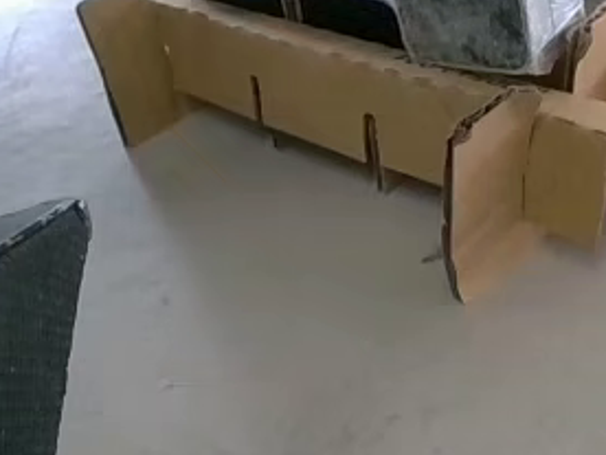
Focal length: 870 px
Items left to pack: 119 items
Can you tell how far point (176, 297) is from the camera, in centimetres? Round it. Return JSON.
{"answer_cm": 22}
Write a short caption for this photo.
Slotted cardboard on a pale surface
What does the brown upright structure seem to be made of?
Corrugated cardboard
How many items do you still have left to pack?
There are 119 items left to pack.
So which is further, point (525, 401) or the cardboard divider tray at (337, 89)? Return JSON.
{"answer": "cardboard divider tray at (337, 89)"}
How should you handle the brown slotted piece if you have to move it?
Grip gently so it doesn't bend or tear
